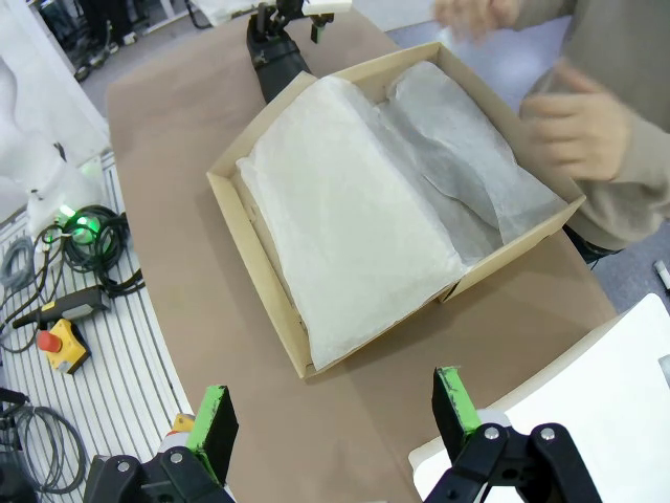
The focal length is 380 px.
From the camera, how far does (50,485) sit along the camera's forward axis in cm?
50.0

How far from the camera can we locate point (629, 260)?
1178 millimetres

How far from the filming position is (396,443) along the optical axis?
411 millimetres

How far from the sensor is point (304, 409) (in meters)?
0.451

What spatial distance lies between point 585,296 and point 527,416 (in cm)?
19.6

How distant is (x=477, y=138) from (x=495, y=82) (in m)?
1.453

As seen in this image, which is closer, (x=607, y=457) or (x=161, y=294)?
(x=607, y=457)

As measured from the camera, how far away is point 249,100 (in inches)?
26.16

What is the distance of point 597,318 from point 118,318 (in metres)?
0.754

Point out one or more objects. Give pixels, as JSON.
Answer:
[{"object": "box", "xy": [255, 224]}, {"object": "stop button", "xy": [56, 341]}]

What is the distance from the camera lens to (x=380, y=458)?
0.409 metres

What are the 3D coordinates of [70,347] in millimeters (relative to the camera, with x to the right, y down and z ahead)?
(-463, 150, 565)

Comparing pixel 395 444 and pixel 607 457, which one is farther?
pixel 395 444

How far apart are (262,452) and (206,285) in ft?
0.820

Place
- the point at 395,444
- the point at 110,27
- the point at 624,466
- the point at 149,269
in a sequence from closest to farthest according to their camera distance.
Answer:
the point at 624,466
the point at 395,444
the point at 149,269
the point at 110,27

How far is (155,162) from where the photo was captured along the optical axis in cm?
66.5

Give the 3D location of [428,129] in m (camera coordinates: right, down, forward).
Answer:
(0.135, -0.182, 0.487)

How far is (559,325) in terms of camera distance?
40.8 cm
